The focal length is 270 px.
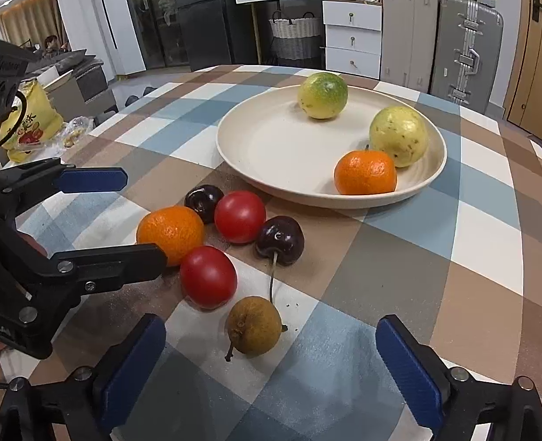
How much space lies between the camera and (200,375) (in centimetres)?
11.4

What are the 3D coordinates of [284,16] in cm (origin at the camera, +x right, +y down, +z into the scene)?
(9.9, -155.9, 161.3)

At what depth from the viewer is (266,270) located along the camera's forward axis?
6.05 inches

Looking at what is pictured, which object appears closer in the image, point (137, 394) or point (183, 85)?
point (137, 394)

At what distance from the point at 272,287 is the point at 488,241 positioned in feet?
0.522

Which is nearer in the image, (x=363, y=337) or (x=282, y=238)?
(x=363, y=337)

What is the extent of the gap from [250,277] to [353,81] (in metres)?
0.350

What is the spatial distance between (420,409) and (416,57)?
5.177 feet

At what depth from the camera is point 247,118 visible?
25.8cm

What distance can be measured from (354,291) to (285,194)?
0.228 feet

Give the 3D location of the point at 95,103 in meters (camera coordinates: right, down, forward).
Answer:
(-1.115, -0.781, 1.351)

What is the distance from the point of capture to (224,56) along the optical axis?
68.65 inches

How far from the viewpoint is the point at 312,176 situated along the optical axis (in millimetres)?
204

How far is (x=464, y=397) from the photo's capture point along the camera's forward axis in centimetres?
4.8

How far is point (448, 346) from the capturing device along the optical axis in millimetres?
108

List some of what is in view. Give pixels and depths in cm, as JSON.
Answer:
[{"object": "checked desk", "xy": [476, 248], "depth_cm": 14.6}, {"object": "plate", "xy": [257, 147], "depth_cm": 24.0}, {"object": "small brown fruit", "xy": [254, 325], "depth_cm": 10.8}]

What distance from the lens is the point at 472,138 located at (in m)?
0.243

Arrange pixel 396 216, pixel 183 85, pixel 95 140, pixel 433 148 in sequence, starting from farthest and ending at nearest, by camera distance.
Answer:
pixel 183 85 → pixel 95 140 → pixel 433 148 → pixel 396 216
